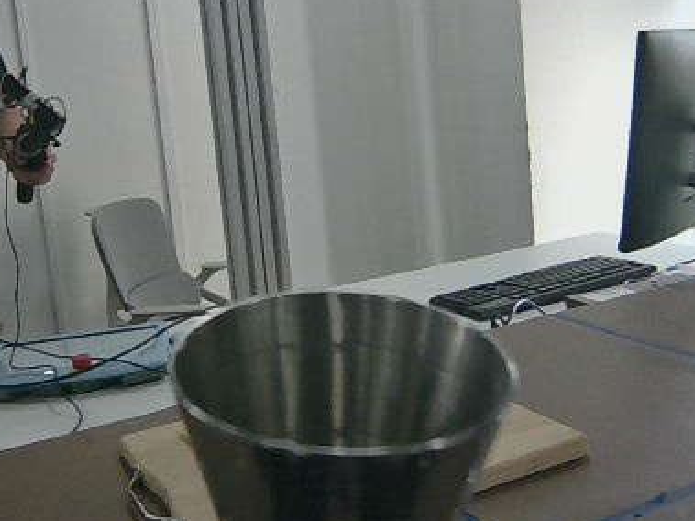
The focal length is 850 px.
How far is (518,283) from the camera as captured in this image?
161.0 cm

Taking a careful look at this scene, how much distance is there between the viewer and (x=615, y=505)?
0.650 metres

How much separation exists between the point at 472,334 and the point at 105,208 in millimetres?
2267

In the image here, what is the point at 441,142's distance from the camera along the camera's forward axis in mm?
2902

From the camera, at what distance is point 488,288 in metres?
1.601

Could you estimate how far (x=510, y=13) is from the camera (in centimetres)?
264.3

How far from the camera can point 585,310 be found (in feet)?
3.690

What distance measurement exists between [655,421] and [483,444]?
65.4 centimetres

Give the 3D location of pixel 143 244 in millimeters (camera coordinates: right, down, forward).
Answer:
(-594, -44, 2452)

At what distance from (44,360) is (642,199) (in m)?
0.924

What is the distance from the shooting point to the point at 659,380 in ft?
2.881

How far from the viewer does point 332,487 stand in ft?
0.567

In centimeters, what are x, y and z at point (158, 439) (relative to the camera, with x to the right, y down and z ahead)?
(-16.9, 16.0, 76.2)

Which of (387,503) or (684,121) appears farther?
(684,121)

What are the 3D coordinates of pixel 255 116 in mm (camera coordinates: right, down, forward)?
(-92, -145, 849)

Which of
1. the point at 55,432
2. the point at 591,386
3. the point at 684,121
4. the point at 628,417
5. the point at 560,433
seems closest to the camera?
the point at 560,433

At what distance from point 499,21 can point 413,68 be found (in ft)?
1.041

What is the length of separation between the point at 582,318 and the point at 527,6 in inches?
69.53

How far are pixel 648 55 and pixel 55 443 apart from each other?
91.4cm

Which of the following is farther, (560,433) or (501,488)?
(560,433)

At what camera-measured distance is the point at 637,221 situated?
1.261 meters

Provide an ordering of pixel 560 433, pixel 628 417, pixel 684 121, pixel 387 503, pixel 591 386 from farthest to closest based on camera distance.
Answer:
pixel 684 121, pixel 591 386, pixel 628 417, pixel 560 433, pixel 387 503

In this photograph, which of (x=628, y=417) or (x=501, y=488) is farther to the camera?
(x=628, y=417)
